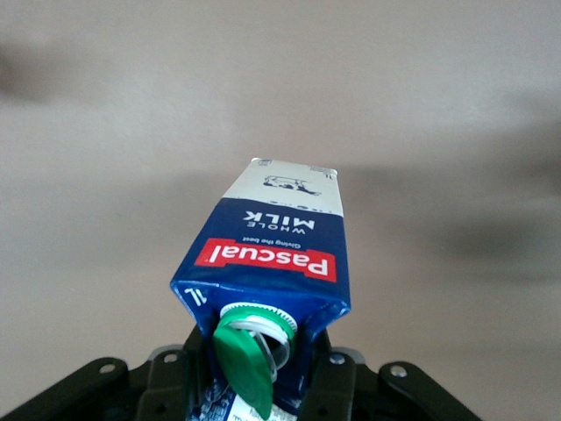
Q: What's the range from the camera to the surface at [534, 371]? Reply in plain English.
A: Depth: 56.1 centimetres.
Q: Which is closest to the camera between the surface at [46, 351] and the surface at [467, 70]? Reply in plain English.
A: The nearer one is the surface at [467, 70].
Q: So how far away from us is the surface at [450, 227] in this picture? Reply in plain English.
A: Close to 51.4 centimetres.
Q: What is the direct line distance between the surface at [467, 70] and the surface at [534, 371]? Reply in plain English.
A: roughly 49.7 centimetres
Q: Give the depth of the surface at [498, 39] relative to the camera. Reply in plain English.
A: It's roughly 45.6 centimetres from the lens.
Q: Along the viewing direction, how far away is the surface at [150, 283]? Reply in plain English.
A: Approximately 54.6 centimetres.
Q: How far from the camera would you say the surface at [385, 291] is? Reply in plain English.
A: Somewhere near 53.9 centimetres.
